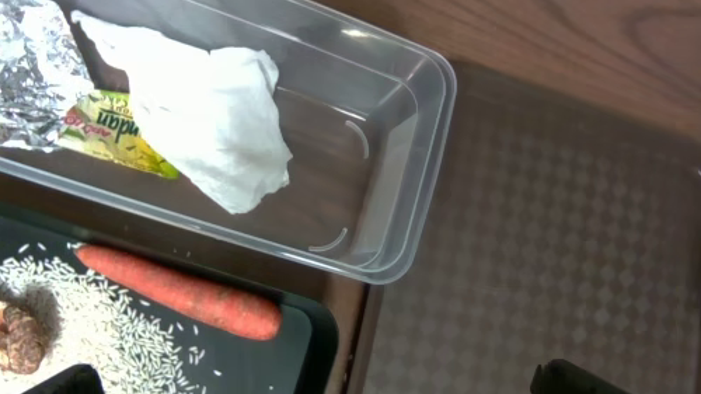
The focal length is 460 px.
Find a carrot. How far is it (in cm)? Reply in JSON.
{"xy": [230, 309], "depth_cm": 28.4}
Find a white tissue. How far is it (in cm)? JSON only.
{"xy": [202, 107], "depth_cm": 29.1}
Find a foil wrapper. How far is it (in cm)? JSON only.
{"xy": [31, 83], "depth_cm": 28.2}
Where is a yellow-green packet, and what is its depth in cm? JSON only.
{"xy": [100, 132], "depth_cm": 29.1}
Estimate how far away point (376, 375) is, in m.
0.319
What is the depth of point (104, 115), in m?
0.296
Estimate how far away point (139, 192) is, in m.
0.300
